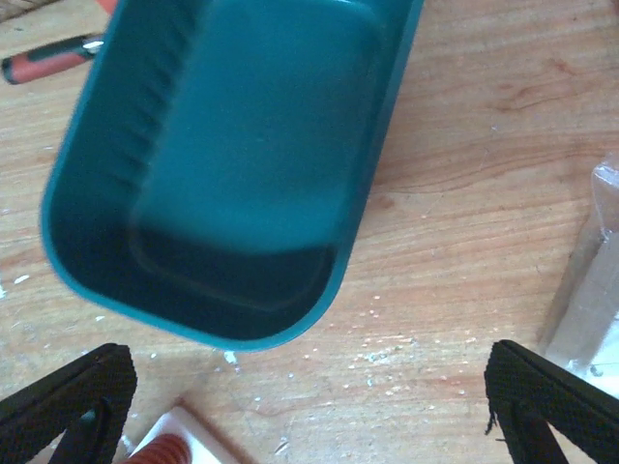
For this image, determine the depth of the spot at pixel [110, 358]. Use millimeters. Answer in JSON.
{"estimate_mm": 86}
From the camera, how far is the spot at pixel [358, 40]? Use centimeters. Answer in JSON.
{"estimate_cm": 25.2}
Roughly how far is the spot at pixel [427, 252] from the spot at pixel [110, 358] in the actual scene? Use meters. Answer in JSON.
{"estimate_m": 0.189}
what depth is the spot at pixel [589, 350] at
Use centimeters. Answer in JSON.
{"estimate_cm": 18.0}
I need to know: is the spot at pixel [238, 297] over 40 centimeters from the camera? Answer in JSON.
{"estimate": false}
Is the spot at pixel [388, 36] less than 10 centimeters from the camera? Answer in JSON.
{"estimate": false}
